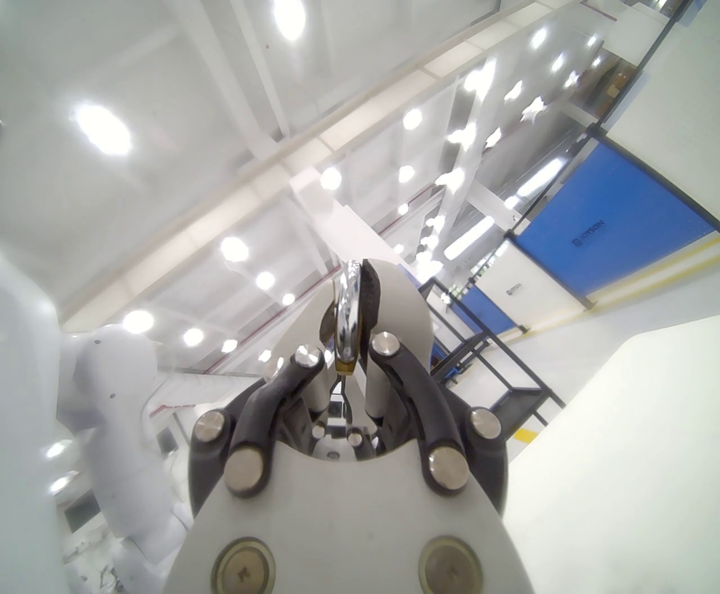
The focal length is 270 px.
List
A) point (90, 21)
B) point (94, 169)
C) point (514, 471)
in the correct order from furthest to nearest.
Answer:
point (94, 169) → point (90, 21) → point (514, 471)

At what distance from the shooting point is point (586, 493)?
31.0 cm

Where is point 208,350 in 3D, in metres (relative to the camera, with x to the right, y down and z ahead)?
(-2.971, 1.398, 5.305)

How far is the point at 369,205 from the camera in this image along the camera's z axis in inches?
196.06

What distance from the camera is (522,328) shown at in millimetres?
3305

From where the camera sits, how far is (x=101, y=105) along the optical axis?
207.0 cm

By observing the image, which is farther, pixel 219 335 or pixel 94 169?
pixel 219 335

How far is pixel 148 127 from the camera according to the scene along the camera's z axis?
240.1 cm

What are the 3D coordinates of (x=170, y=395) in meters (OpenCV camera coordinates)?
(-3.401, 2.090, 4.722)

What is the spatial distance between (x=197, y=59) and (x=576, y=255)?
12.286ft

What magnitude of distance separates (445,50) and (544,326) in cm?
374.1

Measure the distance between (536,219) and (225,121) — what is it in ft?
10.542

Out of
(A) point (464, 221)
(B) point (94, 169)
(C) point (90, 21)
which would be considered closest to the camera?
(C) point (90, 21)

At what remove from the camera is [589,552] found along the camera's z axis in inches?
9.39

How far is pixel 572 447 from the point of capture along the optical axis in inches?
15.74

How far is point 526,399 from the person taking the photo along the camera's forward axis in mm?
1126

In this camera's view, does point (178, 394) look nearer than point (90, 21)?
No

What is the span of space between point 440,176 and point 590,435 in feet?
19.244

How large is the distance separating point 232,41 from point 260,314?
4404mm

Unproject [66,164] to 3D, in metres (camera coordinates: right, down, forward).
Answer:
(-2.567, -1.014, 2.172)

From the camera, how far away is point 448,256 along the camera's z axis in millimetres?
6745

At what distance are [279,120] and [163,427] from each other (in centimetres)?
636.3
